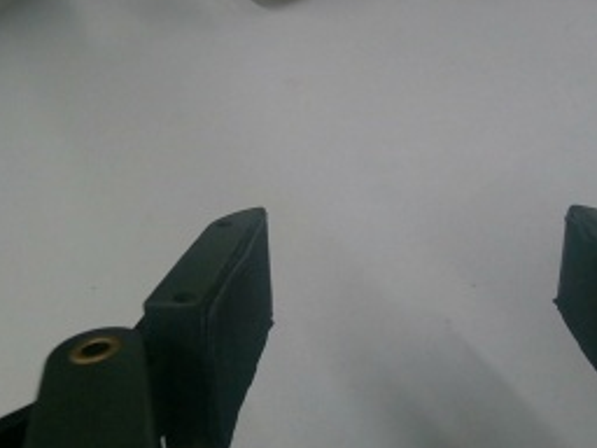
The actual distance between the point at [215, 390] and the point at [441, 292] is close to 8.9 cm.
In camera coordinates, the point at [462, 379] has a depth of 12.7 cm.
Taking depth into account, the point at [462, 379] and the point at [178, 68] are 20.7 cm apart.
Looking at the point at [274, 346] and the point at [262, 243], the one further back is the point at [274, 346].
